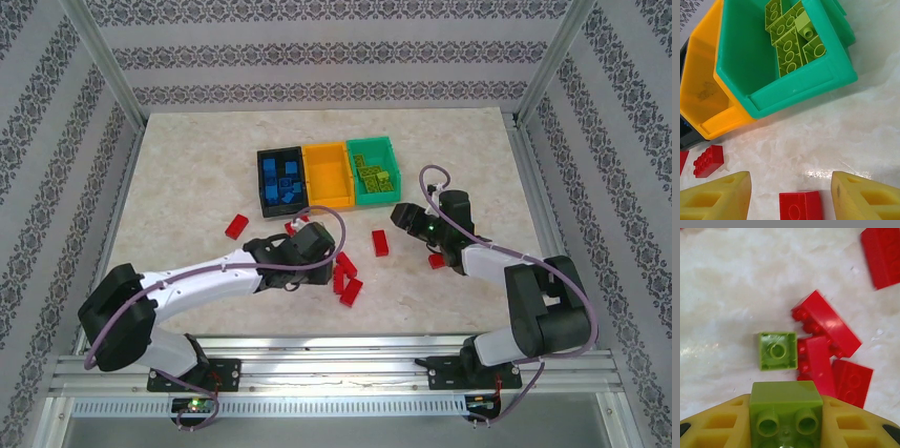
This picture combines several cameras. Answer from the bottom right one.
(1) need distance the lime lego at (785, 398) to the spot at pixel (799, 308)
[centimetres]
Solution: 9.5
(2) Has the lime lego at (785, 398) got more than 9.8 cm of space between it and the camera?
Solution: no
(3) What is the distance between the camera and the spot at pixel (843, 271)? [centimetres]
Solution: 19.3
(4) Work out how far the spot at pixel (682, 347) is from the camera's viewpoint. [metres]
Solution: 0.149
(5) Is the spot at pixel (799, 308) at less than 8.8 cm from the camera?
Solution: no
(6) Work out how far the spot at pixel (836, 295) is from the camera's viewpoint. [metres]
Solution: 0.191
